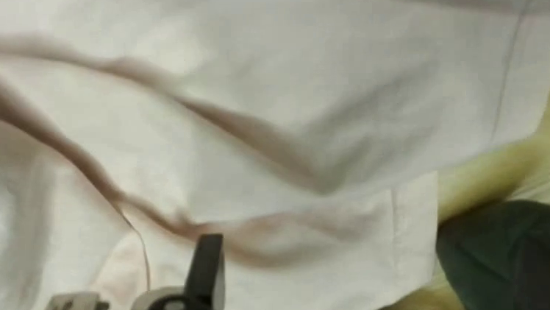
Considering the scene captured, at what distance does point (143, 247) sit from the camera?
0.269 m

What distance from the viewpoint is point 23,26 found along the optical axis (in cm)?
22.4

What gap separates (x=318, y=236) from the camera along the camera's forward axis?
0.857 feet

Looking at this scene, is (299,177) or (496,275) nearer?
(496,275)

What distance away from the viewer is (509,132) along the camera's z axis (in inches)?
9.12

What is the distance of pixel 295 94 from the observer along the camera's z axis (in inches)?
9.09

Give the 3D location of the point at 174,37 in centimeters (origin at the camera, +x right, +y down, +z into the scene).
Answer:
(-4.1, -4.7, 22.3)

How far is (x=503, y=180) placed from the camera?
9.59 inches

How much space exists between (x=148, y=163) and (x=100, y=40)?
0.188ft

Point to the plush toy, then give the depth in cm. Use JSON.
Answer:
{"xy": [491, 277], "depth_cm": 22.2}

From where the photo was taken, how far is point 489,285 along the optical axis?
0.222 meters

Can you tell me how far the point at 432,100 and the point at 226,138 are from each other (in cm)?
9.0

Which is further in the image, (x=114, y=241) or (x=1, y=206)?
(x=114, y=241)

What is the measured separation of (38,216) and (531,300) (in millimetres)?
208

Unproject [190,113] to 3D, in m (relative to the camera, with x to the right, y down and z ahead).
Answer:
(-0.037, -0.018, 0.237)

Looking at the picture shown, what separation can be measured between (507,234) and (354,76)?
3.58 inches

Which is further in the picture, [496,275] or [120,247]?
[120,247]

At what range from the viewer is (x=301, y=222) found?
10.18 inches
